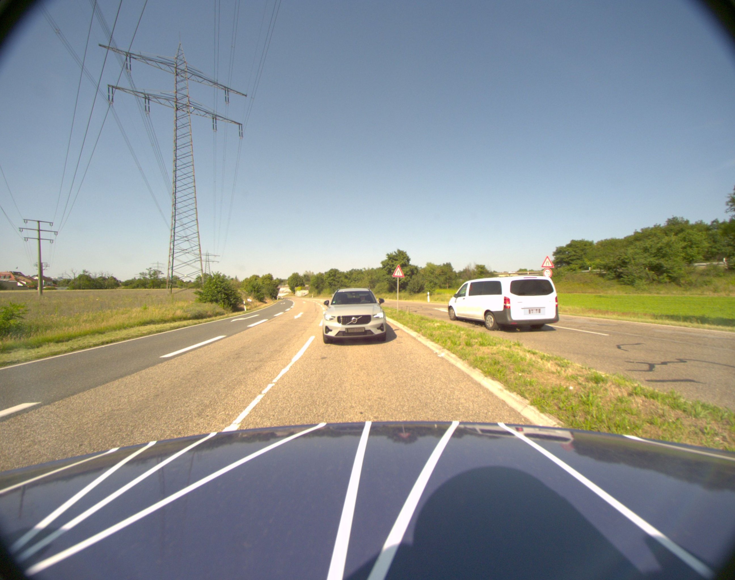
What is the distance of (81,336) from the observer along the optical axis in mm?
10201

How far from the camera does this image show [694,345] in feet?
21.4

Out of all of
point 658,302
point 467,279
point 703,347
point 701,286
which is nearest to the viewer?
point 703,347

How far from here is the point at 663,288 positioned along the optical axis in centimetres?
3604

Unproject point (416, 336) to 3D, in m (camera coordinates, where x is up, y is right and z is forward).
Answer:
(-1.44, 1.55, 8.45)

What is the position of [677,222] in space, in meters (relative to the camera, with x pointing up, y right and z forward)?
(18.26, 80.14, 67.11)

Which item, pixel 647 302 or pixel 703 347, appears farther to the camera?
pixel 647 302

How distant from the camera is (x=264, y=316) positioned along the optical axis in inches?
757

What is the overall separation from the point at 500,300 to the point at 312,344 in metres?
6.19

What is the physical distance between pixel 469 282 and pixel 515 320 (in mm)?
62061

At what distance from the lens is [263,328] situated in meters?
12.3

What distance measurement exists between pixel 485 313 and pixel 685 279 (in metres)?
49.7

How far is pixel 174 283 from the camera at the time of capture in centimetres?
5649

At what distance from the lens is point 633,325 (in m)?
9.85

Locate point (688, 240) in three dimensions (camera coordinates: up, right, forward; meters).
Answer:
(7.93, 48.01, 38.77)

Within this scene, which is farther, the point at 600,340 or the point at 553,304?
the point at 600,340

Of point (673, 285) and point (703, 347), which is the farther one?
point (673, 285)

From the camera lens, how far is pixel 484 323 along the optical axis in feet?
30.6

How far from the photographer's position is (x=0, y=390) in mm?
4911

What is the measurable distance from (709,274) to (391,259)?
46.2m

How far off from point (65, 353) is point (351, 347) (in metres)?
8.74

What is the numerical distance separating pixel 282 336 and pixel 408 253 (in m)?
40.4

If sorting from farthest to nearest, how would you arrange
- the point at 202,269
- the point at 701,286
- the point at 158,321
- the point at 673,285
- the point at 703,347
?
the point at 202,269
the point at 673,285
the point at 701,286
the point at 158,321
the point at 703,347
